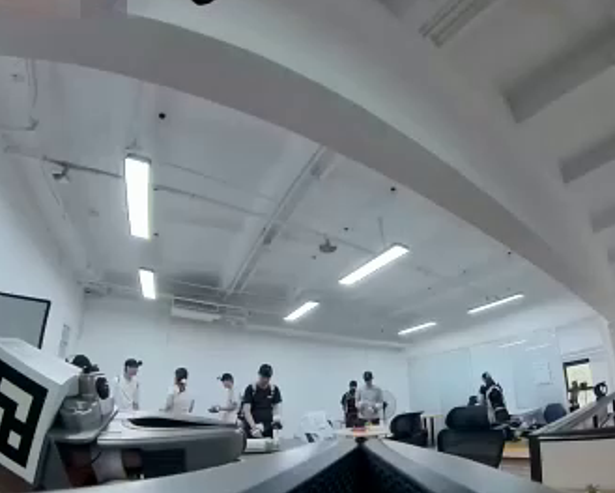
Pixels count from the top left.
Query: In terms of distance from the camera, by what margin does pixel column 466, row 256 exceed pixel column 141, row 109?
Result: 2.40m, approximately.
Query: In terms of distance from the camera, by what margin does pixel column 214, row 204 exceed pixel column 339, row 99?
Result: 2.65m, approximately.
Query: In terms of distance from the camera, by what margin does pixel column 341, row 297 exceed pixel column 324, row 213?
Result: 2.65m, approximately.
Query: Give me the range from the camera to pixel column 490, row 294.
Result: About 5.45m from the camera.
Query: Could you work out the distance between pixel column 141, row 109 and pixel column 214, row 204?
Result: 1.44m
